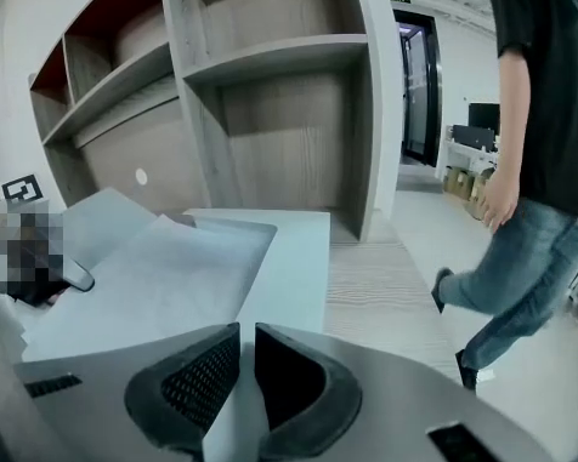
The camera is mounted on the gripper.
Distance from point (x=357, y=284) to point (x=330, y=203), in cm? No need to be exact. 22 cm
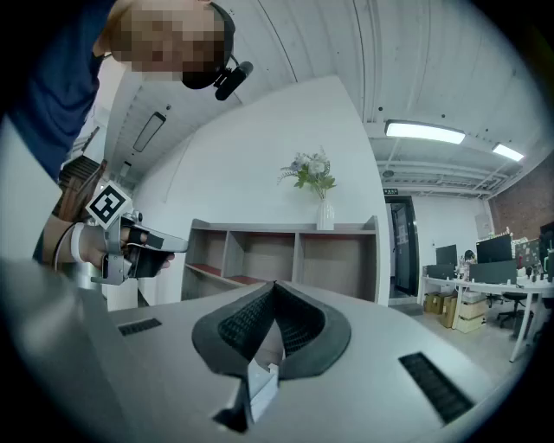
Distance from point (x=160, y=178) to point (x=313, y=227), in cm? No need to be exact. 248 cm
